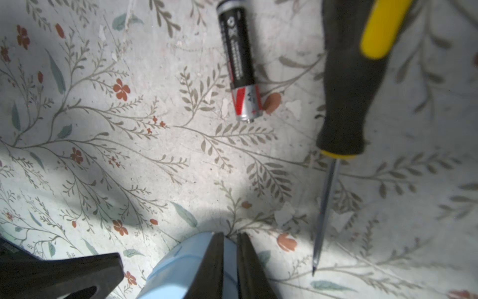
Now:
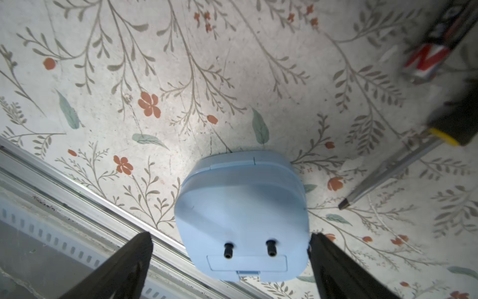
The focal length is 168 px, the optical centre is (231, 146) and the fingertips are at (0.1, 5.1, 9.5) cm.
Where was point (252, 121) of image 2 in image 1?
[176, 211]
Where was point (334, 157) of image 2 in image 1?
[260, 214]
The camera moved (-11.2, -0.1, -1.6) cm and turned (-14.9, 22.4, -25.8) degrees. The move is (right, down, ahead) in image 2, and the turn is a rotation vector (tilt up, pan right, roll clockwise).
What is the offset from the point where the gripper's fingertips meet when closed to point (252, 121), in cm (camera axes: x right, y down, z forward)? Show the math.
Match in image 1: (176, 211)
Lens distortion: small
Corrected for the turn = (176, 211) rotated by (14.9, -22.4, 25.8) degrees = (75, 123)
Shift in x = 75 − 252 = -177 px
Pixels from centre = 75 − 231 = -156 px
Depth = (focal length × move right − pixels from centre × move ahead) / shift = (168 × (-11.2) − (-156) × (-1.6)) / (-177) = (-1881.6 − 249.6) / (-177) = -2131.2 / (-177) = 12.0 cm
Right of the camera = (x − centre x) × depth / focal length = (252 − 231) × 12.0 / 168 = 1.5 cm
Down from the camera = (y − centre y) × depth / focal length = (121 − 146) × 12.0 / 168 = -1.8 cm
From the fingertips = (right, down, depth) − fingertips = (1.5, -1.8, 12.0) − (0.1, 5.1, 9.5) = (1.4, -6.9, 2.5) cm
Between the fingers? no
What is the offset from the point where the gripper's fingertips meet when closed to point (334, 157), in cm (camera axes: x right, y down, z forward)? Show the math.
Match in image 1: (260, 214)
Lens distortion: small
Corrected for the turn = (260, 214) rotated by (14.9, -22.4, 25.8) degrees = (173, 160)
Shift in x = 173 − 334 = -161 px
Pixels from centre = 173 − 231 = -58 px
Depth = (focal length × move right − pixels from centre × move ahead) / shift = (168 × (-11.2) − (-58) × (-1.6)) / (-161) = (-1881.6 − 92.8) / (-161) = -1974.4 / (-161) = 12.3 cm
Right of the camera = (x − centre x) × depth / focal length = (334 − 231) × 12.3 / 168 = 7.5 cm
Down from the camera = (y − centre y) × depth / focal length = (157 − 146) × 12.3 / 168 = 0.8 cm
From the fingertips = (right, down, depth) − fingertips = (7.5, 0.8, 12.3) − (0.1, 5.1, 9.5) = (7.4, -4.3, 2.8) cm
Between the fingers? no
